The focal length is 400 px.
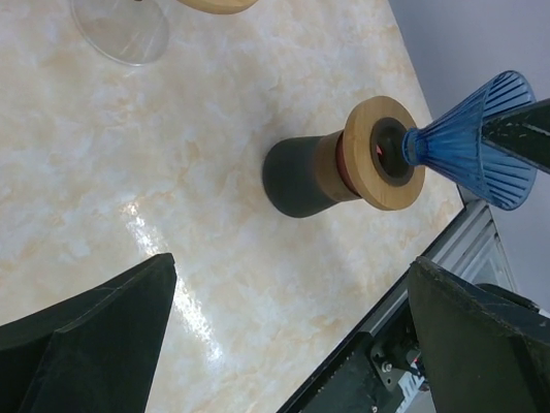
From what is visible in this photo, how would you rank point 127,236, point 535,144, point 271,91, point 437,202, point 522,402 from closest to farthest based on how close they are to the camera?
point 522,402 < point 535,144 < point 127,236 < point 271,91 < point 437,202

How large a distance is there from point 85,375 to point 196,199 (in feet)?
1.01

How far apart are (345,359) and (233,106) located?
0.32 metres

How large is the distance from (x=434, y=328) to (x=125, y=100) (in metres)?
0.33

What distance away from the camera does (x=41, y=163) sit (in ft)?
1.03

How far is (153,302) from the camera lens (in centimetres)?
12.9

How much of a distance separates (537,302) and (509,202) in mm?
598

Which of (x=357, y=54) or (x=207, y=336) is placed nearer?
(x=207, y=336)

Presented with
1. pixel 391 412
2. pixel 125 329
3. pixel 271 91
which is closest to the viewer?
pixel 125 329

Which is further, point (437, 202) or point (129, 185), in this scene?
point (437, 202)

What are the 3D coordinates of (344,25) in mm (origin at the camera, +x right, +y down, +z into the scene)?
(95, -248, 552)

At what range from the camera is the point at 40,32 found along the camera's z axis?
0.33 metres

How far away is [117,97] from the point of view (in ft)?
1.17

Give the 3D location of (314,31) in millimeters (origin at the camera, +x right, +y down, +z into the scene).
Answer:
(50, -223, 515)

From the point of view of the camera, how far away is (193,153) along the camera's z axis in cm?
39.4

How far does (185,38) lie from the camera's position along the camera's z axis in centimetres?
40.3

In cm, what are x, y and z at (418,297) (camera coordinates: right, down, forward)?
(4.8, 3.1, 13.4)

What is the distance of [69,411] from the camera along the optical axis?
0.267 ft

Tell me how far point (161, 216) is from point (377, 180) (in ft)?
0.63

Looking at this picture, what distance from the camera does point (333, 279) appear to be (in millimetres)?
486

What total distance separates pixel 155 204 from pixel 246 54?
0.652ft

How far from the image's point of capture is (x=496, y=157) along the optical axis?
0.992ft

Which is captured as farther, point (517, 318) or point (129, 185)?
point (129, 185)
